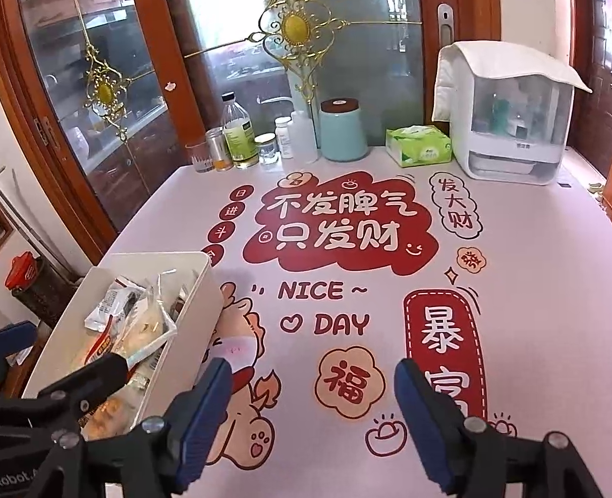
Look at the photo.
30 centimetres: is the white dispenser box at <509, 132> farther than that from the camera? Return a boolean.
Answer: True
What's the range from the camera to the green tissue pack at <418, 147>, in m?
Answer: 0.612
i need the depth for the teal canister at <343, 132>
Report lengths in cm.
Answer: 64.8
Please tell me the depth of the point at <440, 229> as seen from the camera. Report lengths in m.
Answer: 0.482
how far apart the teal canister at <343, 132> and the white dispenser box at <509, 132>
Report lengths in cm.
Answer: 35.5
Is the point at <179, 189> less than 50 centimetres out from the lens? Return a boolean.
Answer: False
